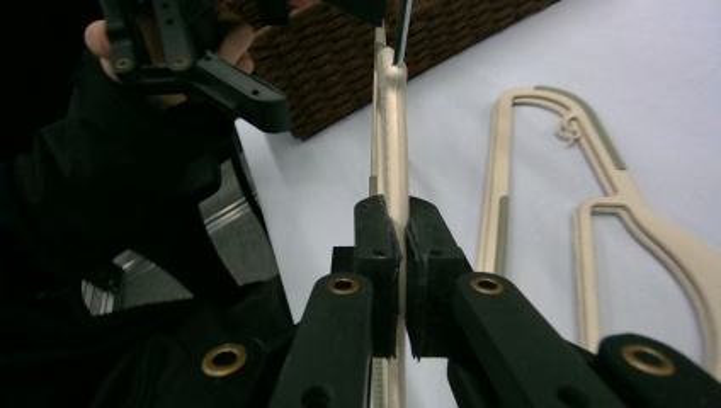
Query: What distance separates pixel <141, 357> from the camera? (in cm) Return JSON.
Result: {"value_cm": 32.4}
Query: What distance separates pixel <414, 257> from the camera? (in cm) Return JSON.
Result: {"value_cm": 8.2}
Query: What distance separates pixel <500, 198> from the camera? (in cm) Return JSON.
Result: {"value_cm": 26.3}
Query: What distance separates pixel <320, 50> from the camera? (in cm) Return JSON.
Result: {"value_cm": 36.0}
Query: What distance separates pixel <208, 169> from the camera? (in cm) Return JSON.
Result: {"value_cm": 44.9}
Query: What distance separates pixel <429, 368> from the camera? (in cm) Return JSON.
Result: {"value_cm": 21.4}
